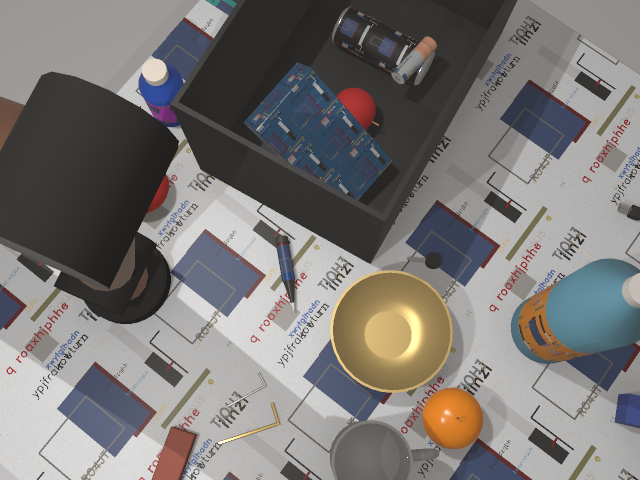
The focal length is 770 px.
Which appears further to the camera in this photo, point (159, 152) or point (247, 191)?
point (247, 191)

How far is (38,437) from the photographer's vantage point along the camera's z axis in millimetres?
956

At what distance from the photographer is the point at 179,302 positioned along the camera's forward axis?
99.5 cm

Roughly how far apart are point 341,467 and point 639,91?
646 millimetres

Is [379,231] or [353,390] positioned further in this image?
[353,390]

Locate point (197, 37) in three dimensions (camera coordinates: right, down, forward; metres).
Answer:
(-0.171, -0.283, 1.080)

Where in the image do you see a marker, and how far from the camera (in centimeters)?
(286,266), 98.9 centimeters

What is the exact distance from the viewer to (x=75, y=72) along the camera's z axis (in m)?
1.883

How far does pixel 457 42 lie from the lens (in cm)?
107.6

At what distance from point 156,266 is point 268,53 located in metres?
0.317

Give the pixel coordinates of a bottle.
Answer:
(160, 89)

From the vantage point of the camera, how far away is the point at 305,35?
3.536 feet

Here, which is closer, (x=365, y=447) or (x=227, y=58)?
(x=227, y=58)

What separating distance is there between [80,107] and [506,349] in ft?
2.351

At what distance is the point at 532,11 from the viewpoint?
42.94 inches

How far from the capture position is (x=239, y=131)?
1045mm

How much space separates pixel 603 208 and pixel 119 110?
0.786 meters

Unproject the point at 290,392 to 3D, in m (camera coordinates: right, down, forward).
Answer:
(-0.037, 0.191, 0.969)

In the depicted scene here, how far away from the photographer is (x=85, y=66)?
1.887 metres
